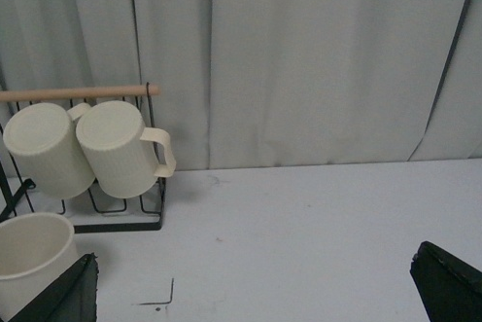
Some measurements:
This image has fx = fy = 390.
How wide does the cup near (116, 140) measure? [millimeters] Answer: ~84 mm
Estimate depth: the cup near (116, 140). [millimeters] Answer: ~420 mm
